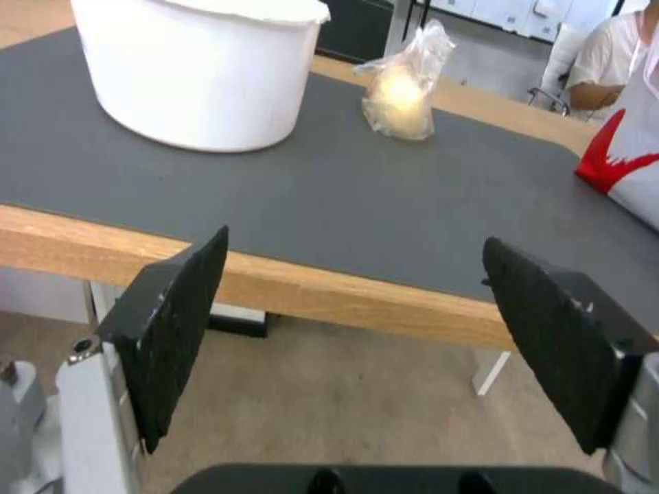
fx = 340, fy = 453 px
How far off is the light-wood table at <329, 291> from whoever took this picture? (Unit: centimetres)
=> 22.4 centimetres
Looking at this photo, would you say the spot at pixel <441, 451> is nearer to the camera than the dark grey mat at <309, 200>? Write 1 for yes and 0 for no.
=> 0
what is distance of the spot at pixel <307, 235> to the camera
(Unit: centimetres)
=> 24.8 centimetres
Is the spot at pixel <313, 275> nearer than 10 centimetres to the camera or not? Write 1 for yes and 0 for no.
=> 0
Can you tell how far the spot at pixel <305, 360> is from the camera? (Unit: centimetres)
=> 112.5 centimetres
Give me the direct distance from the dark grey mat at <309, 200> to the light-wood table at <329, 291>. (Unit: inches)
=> 3.1 inches
